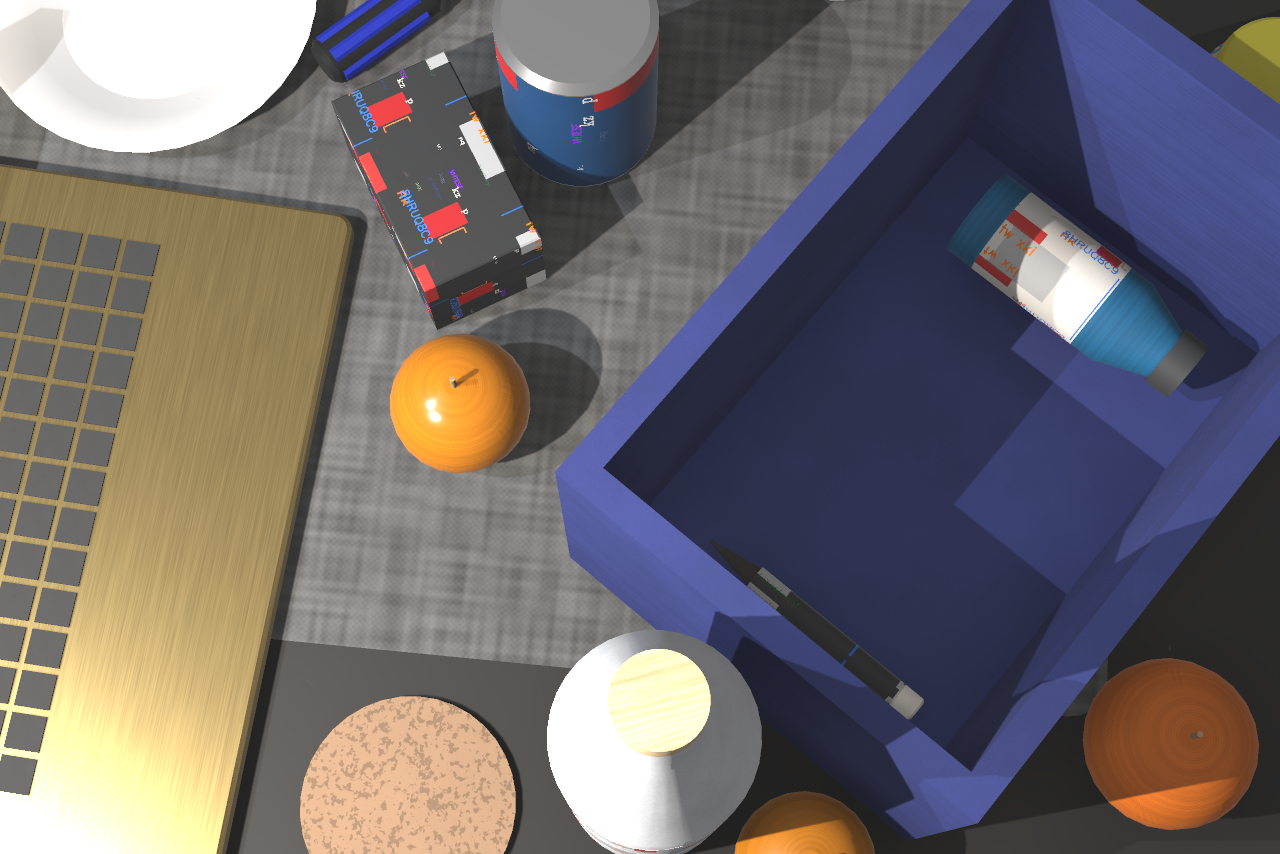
Input: Guess how far the bottle at (1074, 285) is from the lens. Tell me briefly.
Output: Depth: 83.0 cm.
Input: If I'm looking through this camera, how far away is the box at (441, 189)? Tell me briefly.
Output: Around 82.9 cm.
Input: How far apart are the bottle at (1074, 285) and the box at (441, 189) in real space, point to point? Tell me briefly.
Output: Somewhere around 29.4 cm.
Input: Are the camera and the can at (578, 84) less than 38 cm apart? Write 1 for yes and 0 for no.
Output: 0
Input: Compute the depth of the point at (948, 517) in camera coordinates. Answer in a sentence.
Output: That's 84.6 cm.
Input: Give the depth of the point at (1157, 647) relative to the camera. Tell me briefly.
Output: Estimated at 83.4 cm.
Input: The point at (767, 80) is less than 41 cm from camera, true? Write 1 for yes and 0 for no.
Output: 0
Input: distance camera the point at (353, 153)
Tell me briefly.
Output: Roughly 86.4 cm.
